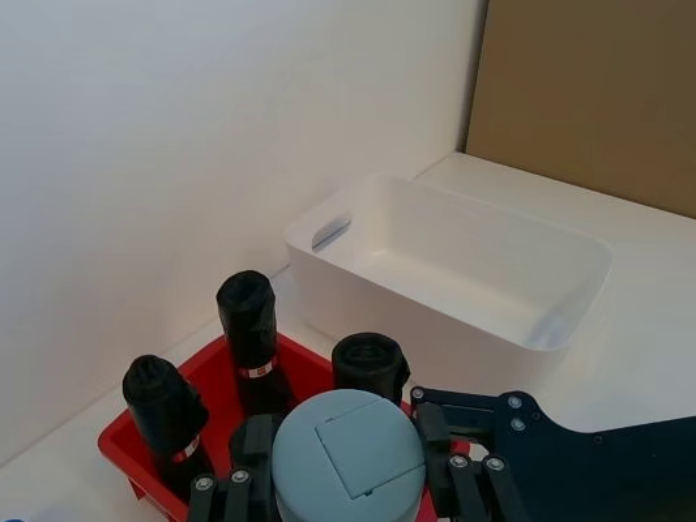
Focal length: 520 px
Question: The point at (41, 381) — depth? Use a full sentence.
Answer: Relative to the camera, the point at (41, 381) sits at a depth of 45.1 cm.

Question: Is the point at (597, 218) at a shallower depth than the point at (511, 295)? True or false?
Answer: false

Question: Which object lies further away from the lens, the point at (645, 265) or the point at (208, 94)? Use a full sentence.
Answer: Out of the point at (645, 265) and the point at (208, 94), the one further from the camera is the point at (645, 265).

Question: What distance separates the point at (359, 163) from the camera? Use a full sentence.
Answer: The distance between the camera and the point at (359, 163) comes out to 74.0 cm.

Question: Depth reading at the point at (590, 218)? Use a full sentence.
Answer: Along the camera's viewing axis, the point at (590, 218) is 79.9 cm out.

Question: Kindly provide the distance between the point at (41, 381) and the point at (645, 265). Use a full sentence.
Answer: The point at (41, 381) and the point at (645, 265) sit about 72.5 cm from each other.

